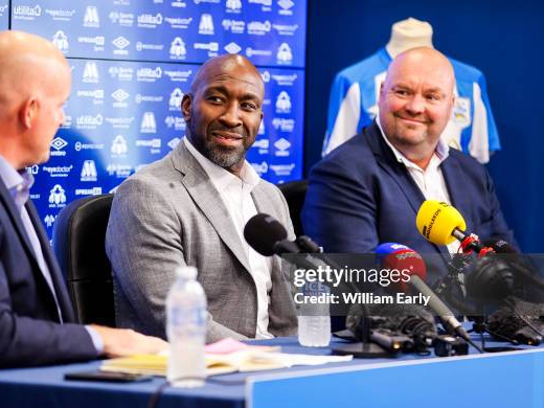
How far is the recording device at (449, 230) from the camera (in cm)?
347.0
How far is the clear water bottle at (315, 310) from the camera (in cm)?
301.0
